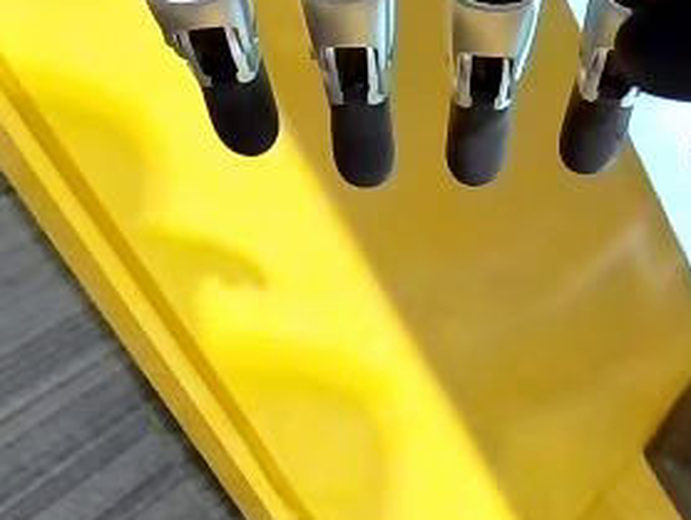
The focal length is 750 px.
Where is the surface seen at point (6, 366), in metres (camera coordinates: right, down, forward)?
(-0.213, 0.071, 0.555)

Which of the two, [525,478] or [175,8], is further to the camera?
[525,478]

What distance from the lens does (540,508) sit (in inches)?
18.48

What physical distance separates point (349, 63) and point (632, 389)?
17.30 inches

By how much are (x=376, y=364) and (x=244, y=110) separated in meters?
0.299

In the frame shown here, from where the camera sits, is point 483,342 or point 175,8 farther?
point 483,342

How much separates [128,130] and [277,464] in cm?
18.6

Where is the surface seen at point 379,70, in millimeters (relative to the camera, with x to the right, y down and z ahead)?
(7, -39, 158)

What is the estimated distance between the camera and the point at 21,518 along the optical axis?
21.40 inches

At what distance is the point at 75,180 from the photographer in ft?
1.319

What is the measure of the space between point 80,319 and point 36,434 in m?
0.080

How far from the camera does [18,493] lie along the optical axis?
0.546 meters

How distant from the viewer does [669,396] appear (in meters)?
0.534

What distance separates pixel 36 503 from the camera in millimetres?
549

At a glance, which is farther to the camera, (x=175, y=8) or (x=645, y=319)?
(x=645, y=319)

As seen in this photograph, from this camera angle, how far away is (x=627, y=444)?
1.664 feet

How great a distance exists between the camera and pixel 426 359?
456 millimetres

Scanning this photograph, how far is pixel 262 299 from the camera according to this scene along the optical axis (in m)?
0.426

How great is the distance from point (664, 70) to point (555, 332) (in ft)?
1.490

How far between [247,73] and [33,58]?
288 mm

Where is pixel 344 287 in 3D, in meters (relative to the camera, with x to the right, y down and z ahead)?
(0.001, 0.016, 0.445)
